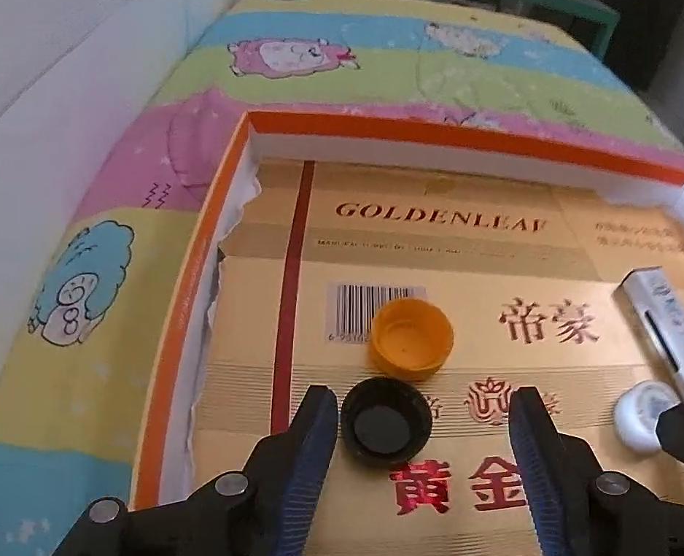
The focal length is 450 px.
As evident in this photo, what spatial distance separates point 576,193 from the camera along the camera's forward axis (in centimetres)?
25.5

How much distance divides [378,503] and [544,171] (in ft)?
0.701

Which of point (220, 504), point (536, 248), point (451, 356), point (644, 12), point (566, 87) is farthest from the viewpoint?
point (644, 12)

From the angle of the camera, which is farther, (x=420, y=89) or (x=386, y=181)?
(x=420, y=89)

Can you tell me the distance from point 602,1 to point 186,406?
2173 millimetres

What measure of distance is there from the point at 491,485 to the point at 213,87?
0.322 meters

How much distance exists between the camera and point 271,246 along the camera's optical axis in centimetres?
20.0

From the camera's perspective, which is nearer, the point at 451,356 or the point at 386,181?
the point at 451,356

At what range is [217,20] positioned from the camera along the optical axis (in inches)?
18.37

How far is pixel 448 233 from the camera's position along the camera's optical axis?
21.8cm

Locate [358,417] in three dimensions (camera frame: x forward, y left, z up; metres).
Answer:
(0.144, -0.004, -0.046)

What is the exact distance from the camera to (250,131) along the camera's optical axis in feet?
0.782

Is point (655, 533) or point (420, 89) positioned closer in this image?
point (655, 533)

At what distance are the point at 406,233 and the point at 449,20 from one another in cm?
43.8

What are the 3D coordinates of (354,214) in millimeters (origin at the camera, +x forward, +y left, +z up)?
(224, -6, 31)

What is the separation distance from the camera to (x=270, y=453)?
9.3 centimetres

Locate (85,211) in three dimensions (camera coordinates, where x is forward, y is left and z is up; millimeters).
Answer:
(227, 149, 37)

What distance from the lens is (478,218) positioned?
9.05 inches

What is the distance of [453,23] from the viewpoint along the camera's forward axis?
0.498 m

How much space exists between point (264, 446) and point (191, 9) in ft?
1.511

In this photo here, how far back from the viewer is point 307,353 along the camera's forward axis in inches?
6.56

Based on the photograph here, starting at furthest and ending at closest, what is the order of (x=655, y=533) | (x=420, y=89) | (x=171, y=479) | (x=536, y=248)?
(x=420, y=89) > (x=536, y=248) > (x=171, y=479) > (x=655, y=533)
